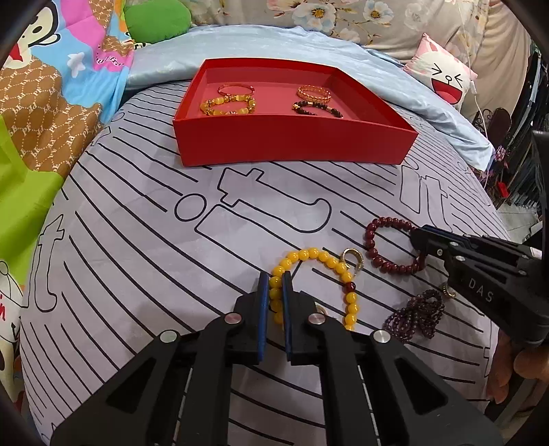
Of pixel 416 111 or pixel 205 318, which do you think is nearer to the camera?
pixel 205 318

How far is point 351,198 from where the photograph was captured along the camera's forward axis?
0.176 m

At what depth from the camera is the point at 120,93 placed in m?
0.250

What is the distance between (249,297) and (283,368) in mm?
52

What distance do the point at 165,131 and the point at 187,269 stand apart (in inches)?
6.76

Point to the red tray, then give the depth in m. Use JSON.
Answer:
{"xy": [292, 144], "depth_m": 0.174}

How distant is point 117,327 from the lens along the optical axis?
9.4 cm

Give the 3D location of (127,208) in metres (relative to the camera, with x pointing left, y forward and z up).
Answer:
(0.121, 0.143, 0.012)

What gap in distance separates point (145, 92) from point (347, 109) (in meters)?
0.352

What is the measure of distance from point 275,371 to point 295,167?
0.531 ft

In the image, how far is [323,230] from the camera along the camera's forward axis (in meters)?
0.154

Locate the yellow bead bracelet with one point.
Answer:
(310, 278)

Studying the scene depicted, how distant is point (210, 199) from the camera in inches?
6.21

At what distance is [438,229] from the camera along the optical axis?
14.1 cm

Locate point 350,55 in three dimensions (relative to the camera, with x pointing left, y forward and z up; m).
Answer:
(-0.295, 0.591, 0.657)

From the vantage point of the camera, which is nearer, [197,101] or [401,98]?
[197,101]

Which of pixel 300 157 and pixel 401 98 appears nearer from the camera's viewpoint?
pixel 300 157

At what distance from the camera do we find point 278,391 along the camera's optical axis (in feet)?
0.298

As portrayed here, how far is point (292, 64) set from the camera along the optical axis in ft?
0.962
